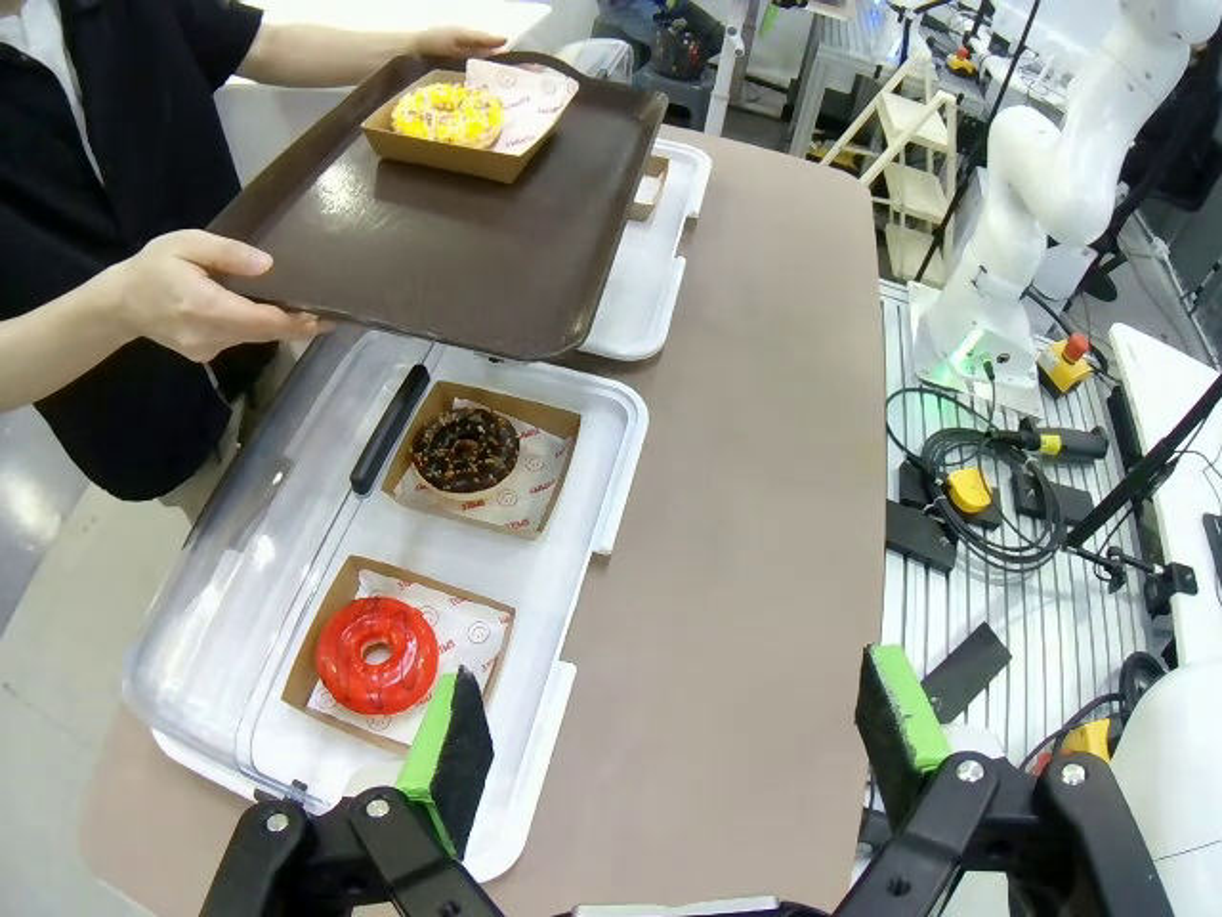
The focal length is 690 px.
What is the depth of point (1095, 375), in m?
0.99
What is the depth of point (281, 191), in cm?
47.4
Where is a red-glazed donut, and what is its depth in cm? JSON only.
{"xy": [367, 686], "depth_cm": 45.3}
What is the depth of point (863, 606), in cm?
57.6
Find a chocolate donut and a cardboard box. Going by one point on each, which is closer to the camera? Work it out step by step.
Chocolate donut: pixel (464, 453), depth ≈ 59.1 cm
Cardboard box: pixel (302, 677), depth ≈ 46.8 cm
Compare the depths: 46.8 < 59.1
Answer: cardboard box
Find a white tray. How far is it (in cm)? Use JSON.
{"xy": [631, 329], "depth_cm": 72.3}
